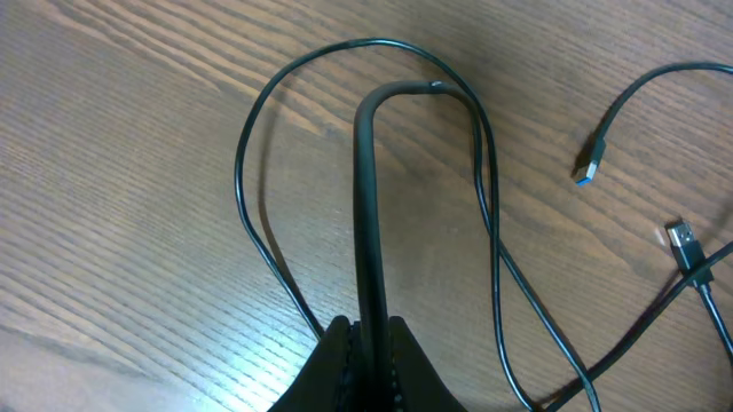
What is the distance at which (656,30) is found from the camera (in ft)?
0.865

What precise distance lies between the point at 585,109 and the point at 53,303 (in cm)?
37.1

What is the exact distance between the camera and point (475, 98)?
25.3 centimetres

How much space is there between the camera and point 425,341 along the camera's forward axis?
234 mm

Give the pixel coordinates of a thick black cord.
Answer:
[367, 206]

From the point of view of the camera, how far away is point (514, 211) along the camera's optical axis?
24.5 centimetres

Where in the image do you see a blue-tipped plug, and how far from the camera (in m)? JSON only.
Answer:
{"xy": [588, 175], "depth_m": 0.243}

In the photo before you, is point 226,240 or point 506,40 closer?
point 226,240

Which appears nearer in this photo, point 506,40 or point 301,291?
point 301,291

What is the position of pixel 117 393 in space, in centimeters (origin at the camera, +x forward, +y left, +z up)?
(22.5, 15.4, -11.4)

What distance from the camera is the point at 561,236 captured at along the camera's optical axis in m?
0.244

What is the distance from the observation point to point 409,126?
0.820 feet

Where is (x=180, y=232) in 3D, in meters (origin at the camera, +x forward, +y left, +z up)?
(0.237, 0.121, -0.017)

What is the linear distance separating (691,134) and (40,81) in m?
0.445

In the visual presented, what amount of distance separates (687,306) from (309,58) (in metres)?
0.299

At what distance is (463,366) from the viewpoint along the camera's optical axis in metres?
0.233

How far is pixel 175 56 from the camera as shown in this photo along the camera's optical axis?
0.251m

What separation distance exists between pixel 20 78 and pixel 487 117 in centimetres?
31.5
